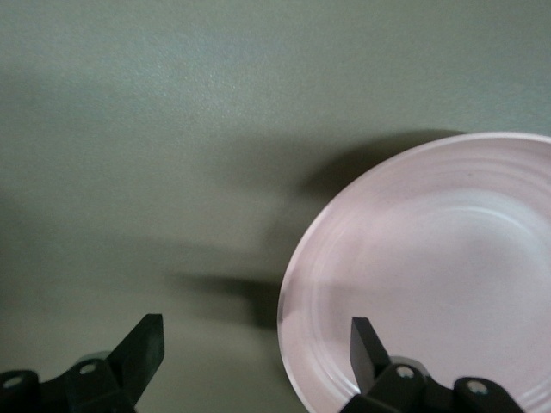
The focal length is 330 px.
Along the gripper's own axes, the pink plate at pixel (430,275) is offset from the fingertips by 99 mm right, 21 mm up and 31 mm forward.
